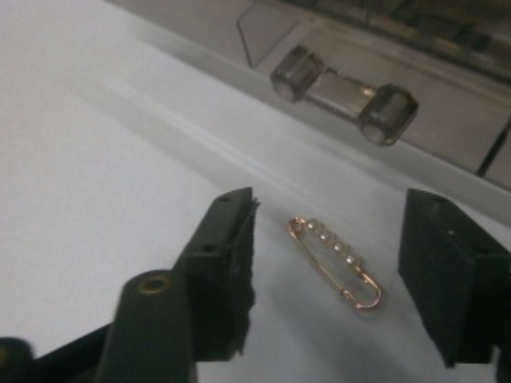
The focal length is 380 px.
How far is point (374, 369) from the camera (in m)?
0.105
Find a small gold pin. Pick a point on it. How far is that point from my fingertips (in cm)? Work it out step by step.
Where the fingertips would meet: pixel (320, 221), depth ≈ 11.2 cm
Small gold pin: pixel (337, 263), depth ≈ 12.1 cm
Ahead = object depth - fingertip depth = 12.1 - 11.2 = 0.9 cm
Right of the fingertips ≈ 0.6 cm
Down from the fingertips ≈ 1.4 cm
Distance = sqrt(ahead^2 + right^2 + down^2) = sqrt(0.9^2 + 0.6^2 + 1.4^2) = 1.8 cm
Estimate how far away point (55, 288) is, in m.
0.126
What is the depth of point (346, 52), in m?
0.085
